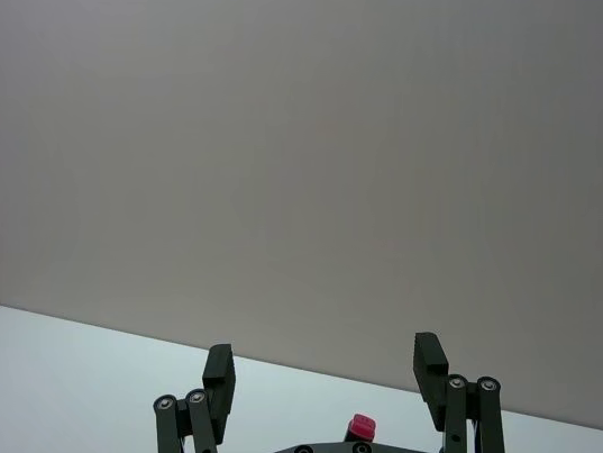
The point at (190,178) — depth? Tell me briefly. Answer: The depth is 501 millimetres.
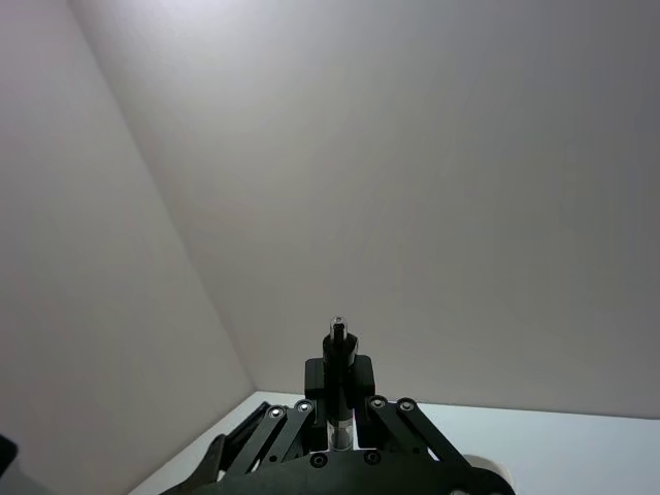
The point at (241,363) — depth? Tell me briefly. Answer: The depth is 1024 millimetres.
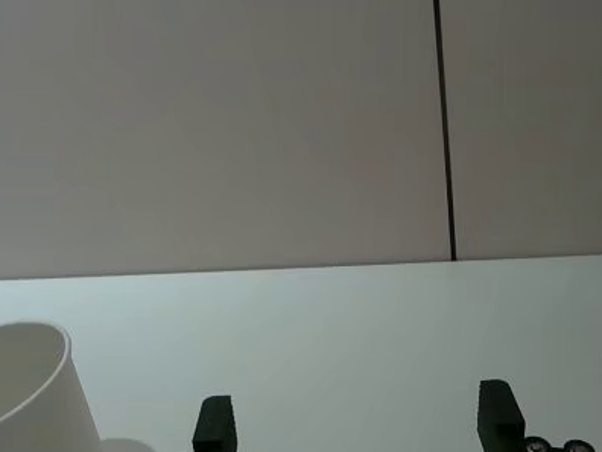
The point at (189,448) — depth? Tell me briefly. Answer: The depth is 405 millimetres.
